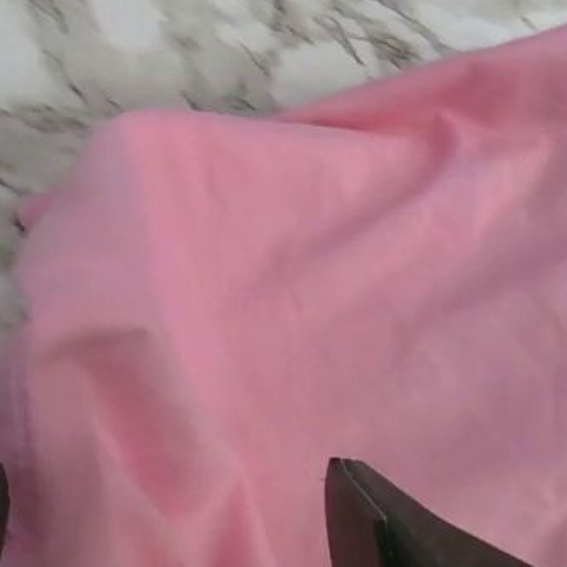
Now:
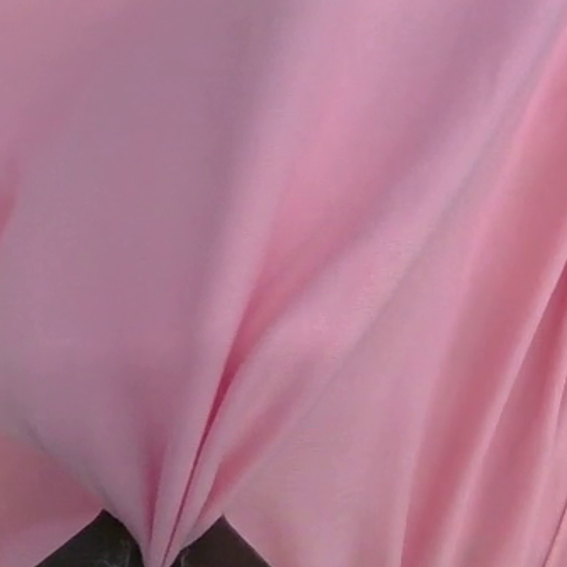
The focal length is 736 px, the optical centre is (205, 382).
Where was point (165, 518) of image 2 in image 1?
moved
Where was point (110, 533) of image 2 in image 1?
on the gripper
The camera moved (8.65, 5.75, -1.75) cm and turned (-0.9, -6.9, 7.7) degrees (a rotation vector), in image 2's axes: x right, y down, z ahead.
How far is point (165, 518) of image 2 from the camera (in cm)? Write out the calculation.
Same point in image 1: it moved, so can't triangulate
Depth ≈ 10.7 cm
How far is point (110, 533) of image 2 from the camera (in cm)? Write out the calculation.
Same point in image 1: it moves with the camera, so can't triangulate
Depth ≈ 10.2 cm
